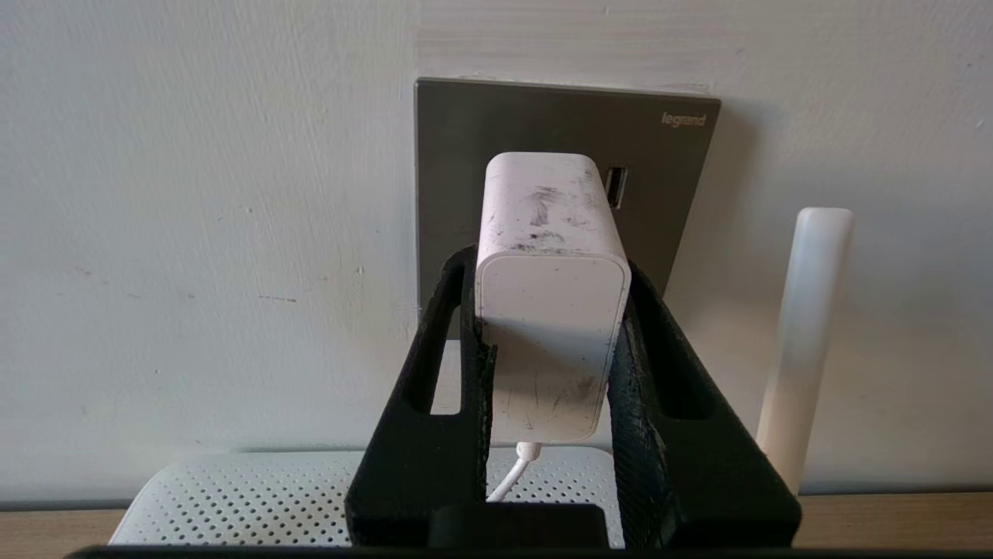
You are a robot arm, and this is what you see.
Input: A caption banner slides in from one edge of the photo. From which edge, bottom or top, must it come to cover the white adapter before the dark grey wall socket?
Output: bottom
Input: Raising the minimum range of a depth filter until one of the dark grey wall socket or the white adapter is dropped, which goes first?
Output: the white adapter
